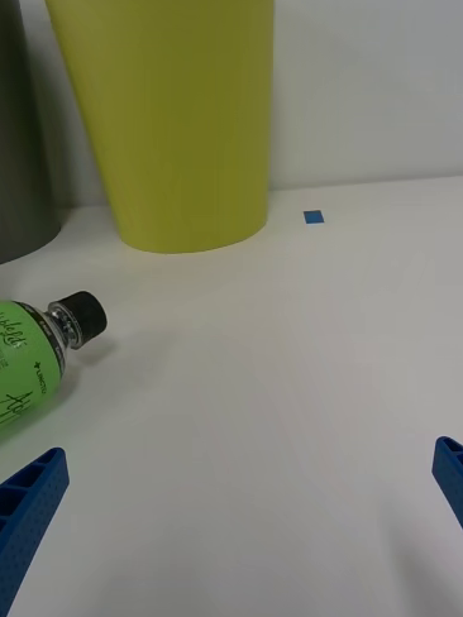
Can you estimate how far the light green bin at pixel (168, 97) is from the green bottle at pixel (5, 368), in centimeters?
25.1 centimeters.

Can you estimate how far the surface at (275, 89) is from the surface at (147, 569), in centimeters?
50.6 centimeters.

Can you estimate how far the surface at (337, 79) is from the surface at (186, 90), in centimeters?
23.5 centimeters.

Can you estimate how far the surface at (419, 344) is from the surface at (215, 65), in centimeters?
26.3 centimeters.

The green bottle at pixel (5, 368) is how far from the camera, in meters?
0.250 meters.

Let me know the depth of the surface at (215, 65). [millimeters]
388 millimeters.

